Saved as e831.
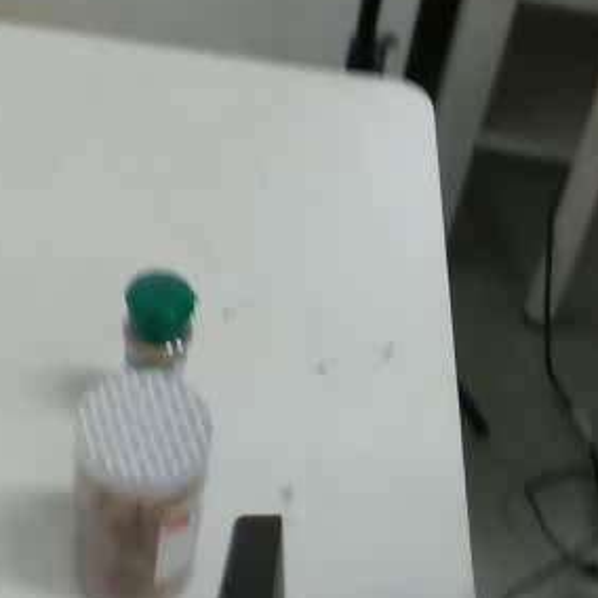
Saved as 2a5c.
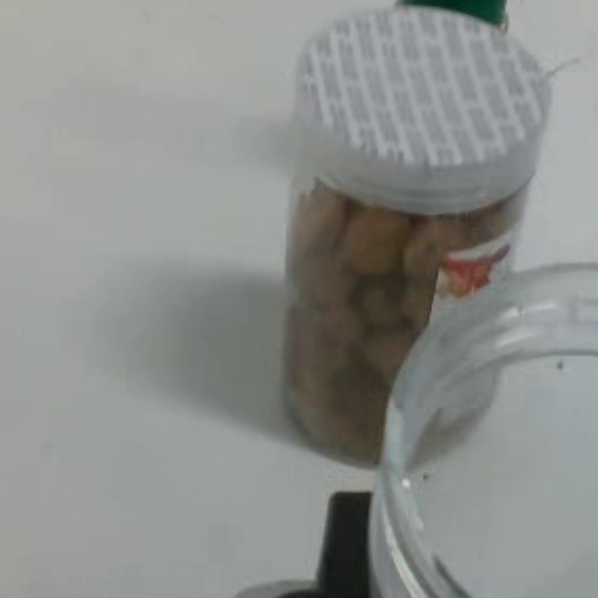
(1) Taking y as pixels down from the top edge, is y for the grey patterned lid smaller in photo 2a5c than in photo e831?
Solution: Yes
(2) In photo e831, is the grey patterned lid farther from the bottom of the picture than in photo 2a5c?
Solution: No
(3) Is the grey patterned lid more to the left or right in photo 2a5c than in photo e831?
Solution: Right
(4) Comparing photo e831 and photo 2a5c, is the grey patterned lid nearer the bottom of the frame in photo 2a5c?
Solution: No
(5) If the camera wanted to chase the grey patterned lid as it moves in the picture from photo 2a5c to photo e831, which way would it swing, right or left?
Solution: Left
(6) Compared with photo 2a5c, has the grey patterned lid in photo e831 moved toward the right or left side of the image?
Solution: Left
